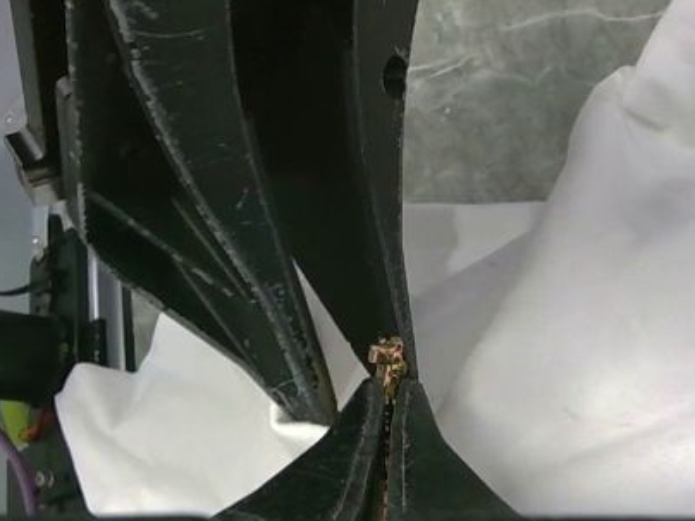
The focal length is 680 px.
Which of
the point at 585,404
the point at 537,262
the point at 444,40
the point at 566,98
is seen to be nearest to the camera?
the point at 585,404

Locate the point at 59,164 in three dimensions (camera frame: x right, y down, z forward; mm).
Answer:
(-67, -22, 166)

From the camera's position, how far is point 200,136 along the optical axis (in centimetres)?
12.8

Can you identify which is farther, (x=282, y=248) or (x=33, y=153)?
(x=33, y=153)

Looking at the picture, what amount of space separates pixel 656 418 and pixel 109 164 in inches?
5.41

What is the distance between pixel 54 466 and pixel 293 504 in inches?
17.78

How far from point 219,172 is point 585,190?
0.420ft

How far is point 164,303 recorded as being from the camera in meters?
0.170

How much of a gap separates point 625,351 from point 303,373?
86 millimetres

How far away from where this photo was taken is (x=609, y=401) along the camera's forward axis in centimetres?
16.0

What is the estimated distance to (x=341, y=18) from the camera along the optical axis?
0.141 m

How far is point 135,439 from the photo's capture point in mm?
421

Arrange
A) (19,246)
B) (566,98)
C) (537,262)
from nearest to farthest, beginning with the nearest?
1. (537,262)
2. (566,98)
3. (19,246)

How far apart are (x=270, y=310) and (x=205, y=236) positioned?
24 mm

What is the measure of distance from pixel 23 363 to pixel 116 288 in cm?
7.7

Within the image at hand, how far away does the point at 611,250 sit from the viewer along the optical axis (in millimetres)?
197

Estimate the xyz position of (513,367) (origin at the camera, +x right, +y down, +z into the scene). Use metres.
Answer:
(0.043, 0.027, 0.169)

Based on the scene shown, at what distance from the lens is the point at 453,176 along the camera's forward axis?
0.312 meters

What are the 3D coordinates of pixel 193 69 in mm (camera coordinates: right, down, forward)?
(-26, -32, 121)

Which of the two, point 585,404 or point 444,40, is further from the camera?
point 444,40

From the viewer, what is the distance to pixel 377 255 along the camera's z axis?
158mm

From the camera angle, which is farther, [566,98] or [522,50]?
[522,50]

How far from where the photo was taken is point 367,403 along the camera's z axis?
12.4 cm
